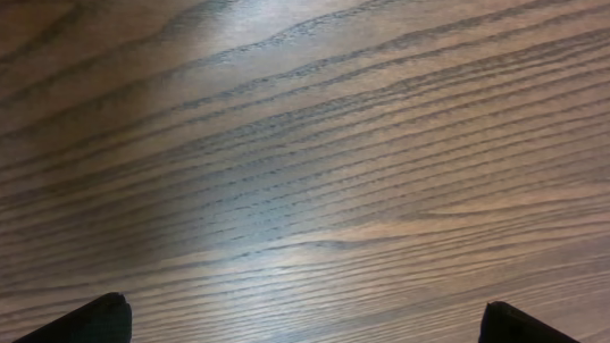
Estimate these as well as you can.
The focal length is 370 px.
Give me the direct distance from the point at (x=582, y=336) to the point at (x=208, y=34). Measure in millimeters.

394 mm

Out of the point at (x=582, y=336) and the point at (x=208, y=34), which is closer in?

the point at (x=208, y=34)

Along the camera's viewing axis, how much farther is the point at (x=446, y=278) than the point at (x=498, y=145)? Measure in millimeters.

35 mm

How far is the point at (x=38, y=326) located from the point at (x=498, y=145)? Measure in millimeters.

266 mm

Looking at this photo, is the point at (x=38, y=326) or the point at (x=83, y=340) farther from where the picture was taken?

the point at (x=38, y=326)

Looking at this photo, what's the depth of the point at (x=278, y=77)? Measure in millimeters.

167 mm

What's the 3D distance the point at (x=278, y=77) to the point at (x=446, y=278)? Measure in millimeters.

177 mm

